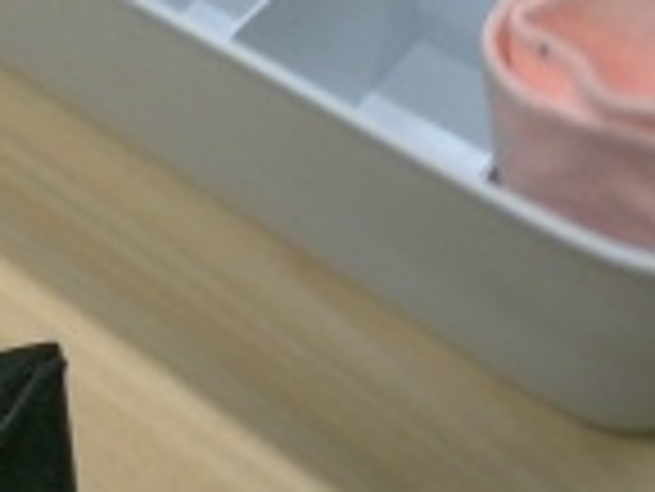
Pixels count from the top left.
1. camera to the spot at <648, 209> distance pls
174 millimetres.
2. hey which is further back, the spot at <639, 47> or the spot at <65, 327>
The spot at <65, 327>.
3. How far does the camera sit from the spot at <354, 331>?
227 millimetres.
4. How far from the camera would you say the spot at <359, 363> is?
222 millimetres.
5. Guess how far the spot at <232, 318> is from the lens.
232 millimetres.
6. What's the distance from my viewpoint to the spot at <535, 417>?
210 millimetres.
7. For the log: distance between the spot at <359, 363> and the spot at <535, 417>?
41 millimetres.
